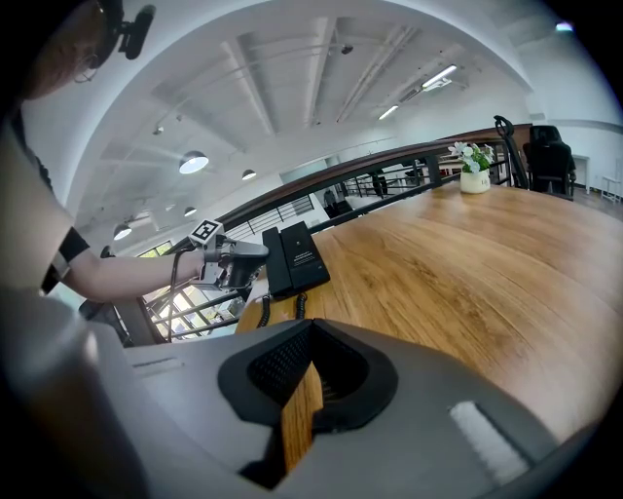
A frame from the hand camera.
Would the spot at x=289, y=121 be more than 900 centimeters from the camera in this shot?
(a) Yes
(b) No
=> (b) No
please estimate depth for the spot at x=187, y=204
(a) 246 centimeters
(b) 451 centimeters
=> (b) 451 centimeters
Which is nearest the camera out of the spot at x=357, y=123 and the spot at x=315, y=241?
(a) the spot at x=357, y=123
(b) the spot at x=315, y=241
=> (b) the spot at x=315, y=241
Is the spot at x=277, y=139 nearer to the point the photo was taken from than the spot at x=317, y=254?
(a) No
(b) Yes
=> (a) No
